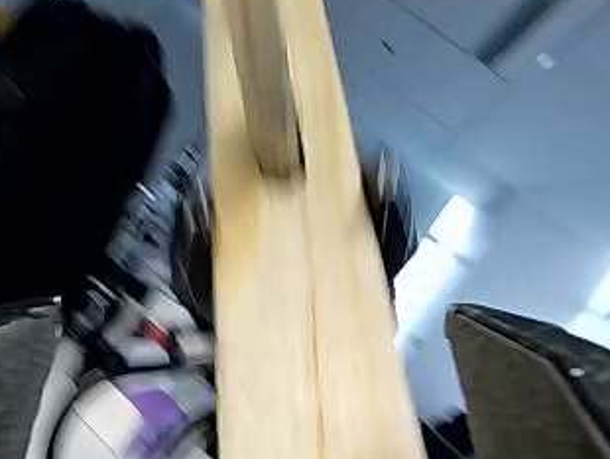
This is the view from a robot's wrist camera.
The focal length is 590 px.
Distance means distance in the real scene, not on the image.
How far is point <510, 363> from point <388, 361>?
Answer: 27 mm
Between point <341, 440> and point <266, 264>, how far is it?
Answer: 36 mm
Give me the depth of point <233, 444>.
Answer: 101 mm
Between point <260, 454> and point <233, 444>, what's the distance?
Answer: 5 mm
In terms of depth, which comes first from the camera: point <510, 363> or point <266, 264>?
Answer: point <510, 363>
